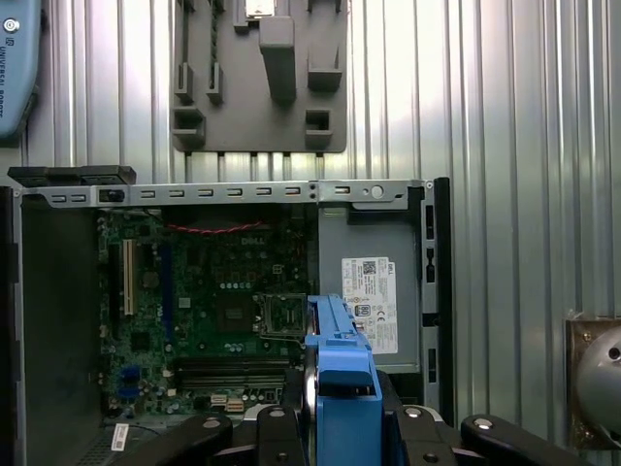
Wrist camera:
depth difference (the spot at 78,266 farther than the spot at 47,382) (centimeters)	6.7
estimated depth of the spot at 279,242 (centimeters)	44.5
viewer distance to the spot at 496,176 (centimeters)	47.1
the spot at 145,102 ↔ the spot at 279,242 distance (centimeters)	23.9
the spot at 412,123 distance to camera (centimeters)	46.9
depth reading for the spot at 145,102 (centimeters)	46.5
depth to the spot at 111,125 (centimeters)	46.4
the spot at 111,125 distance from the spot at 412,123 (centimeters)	36.9
